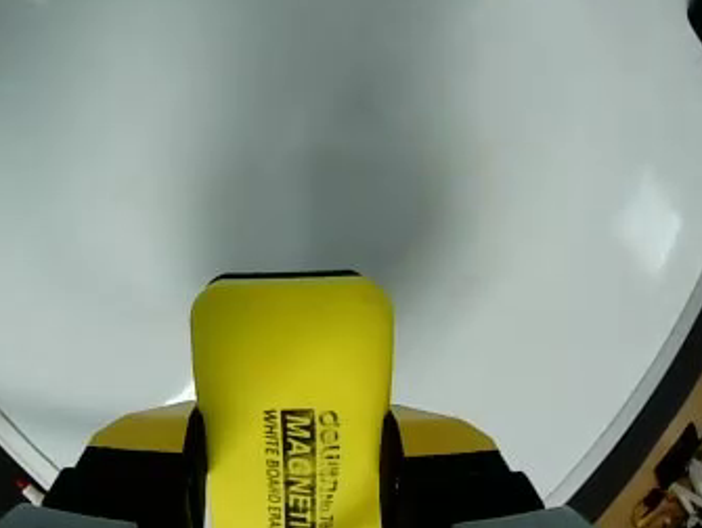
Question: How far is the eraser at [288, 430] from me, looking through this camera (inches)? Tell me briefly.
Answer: Relative to the camera, the eraser at [288, 430] sits at a depth of 3.7 inches.

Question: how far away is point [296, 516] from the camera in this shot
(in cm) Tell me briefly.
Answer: The camera is separated from point [296, 516] by 9.5 centimeters.

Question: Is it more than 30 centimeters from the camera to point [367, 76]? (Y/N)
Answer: N.

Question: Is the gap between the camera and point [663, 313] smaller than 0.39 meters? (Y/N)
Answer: Y.

